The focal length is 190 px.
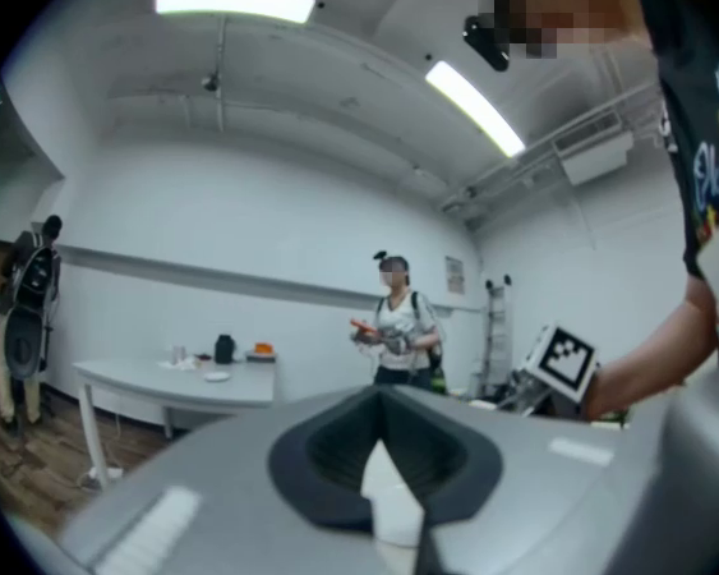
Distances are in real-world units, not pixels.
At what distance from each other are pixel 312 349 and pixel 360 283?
0.81 metres

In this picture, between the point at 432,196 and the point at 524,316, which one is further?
the point at 432,196

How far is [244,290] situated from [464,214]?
3268 millimetres

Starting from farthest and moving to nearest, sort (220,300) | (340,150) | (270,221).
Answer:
1. (340,150)
2. (270,221)
3. (220,300)

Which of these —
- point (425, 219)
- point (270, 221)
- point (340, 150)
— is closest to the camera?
point (270, 221)

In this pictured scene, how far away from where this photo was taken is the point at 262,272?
5.232 ft

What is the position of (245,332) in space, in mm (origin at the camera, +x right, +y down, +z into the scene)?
(-979, 383, 1527)

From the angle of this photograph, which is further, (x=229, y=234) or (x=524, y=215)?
(x=524, y=215)

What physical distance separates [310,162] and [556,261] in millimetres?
3323

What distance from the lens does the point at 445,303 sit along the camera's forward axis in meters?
2.43

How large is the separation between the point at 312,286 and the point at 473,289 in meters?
2.45

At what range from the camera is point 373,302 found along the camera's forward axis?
6.831ft

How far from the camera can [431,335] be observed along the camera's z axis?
41.18 inches

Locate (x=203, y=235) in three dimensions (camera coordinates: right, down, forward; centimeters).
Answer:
(-135.9, -44.9, 143.0)

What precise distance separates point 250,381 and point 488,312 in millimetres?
3044

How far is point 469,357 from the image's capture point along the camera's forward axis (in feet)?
8.18

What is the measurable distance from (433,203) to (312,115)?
81.22 inches

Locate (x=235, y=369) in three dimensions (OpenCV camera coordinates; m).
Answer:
(-0.816, 0.529, 1.102)

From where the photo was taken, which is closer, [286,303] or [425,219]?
[286,303]

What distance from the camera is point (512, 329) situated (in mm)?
2245

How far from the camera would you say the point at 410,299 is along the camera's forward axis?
114.3cm

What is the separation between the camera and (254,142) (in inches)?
68.78

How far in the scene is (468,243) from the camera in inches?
115.89
